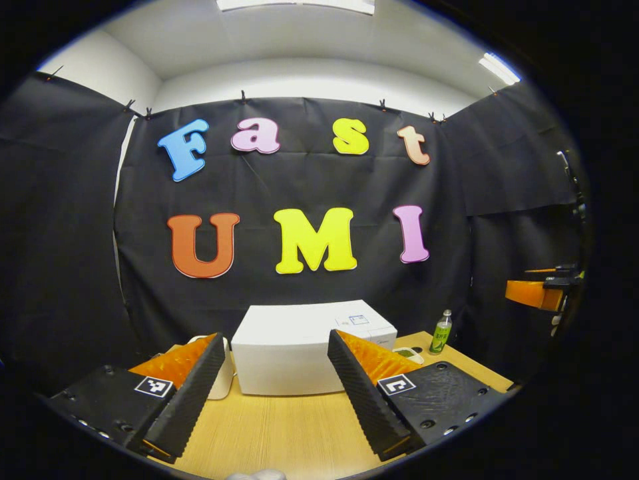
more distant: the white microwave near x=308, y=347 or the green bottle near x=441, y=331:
the green bottle
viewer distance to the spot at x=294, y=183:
83.3 centimetres
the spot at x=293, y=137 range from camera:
84.3 centimetres
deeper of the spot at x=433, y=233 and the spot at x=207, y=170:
the spot at x=433, y=233
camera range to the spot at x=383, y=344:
42.6 centimetres
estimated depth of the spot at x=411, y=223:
93.2 centimetres
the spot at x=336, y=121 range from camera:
89.4 centimetres
